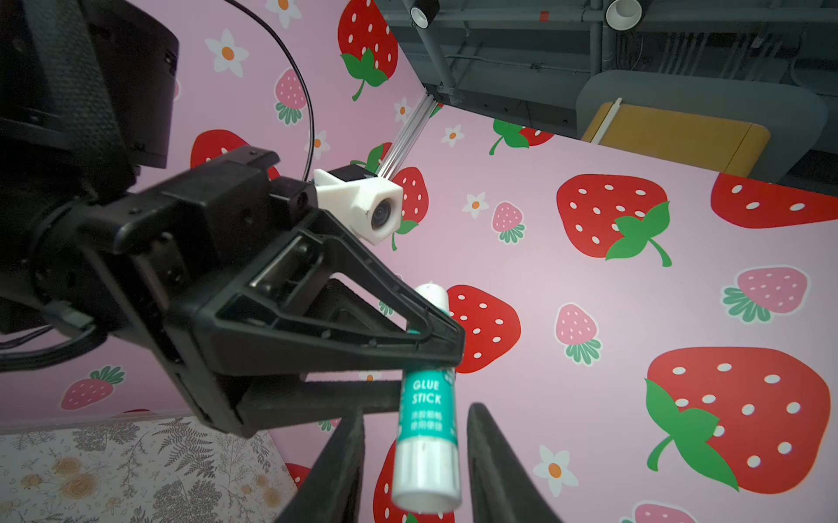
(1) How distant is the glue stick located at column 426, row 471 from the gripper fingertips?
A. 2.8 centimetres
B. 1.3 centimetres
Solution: B
